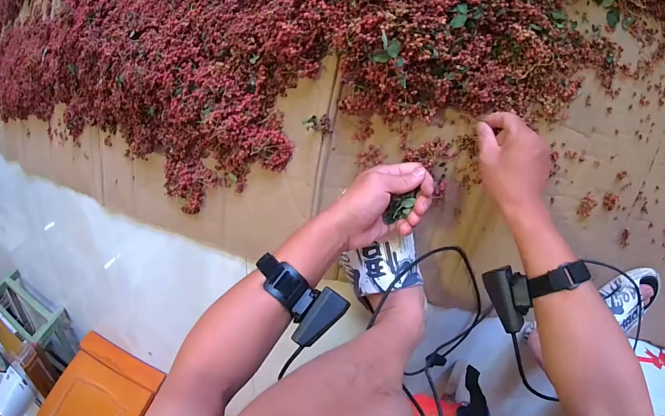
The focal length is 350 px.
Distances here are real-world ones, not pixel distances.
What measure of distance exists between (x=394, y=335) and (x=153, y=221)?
512 mm

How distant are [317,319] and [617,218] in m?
0.472

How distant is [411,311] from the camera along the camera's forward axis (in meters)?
0.434

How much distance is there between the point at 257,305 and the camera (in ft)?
1.100

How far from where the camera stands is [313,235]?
1.205ft

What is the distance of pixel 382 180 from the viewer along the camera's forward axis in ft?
1.192

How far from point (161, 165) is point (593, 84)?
27.63 inches

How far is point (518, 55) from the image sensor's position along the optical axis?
0.347m

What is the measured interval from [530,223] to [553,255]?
4.0 centimetres

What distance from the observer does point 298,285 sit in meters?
0.346

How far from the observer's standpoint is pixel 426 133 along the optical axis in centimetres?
44.6

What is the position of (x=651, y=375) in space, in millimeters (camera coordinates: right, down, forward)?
(612, 344, 406)

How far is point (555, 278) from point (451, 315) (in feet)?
1.058

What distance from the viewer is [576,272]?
27.0 cm

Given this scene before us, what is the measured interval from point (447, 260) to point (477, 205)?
0.101 m

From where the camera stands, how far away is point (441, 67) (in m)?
0.375

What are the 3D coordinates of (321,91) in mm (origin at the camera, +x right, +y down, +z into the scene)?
(-19, -153, 440)

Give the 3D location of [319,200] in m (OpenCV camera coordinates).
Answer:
(-0.019, -0.010, 0.500)
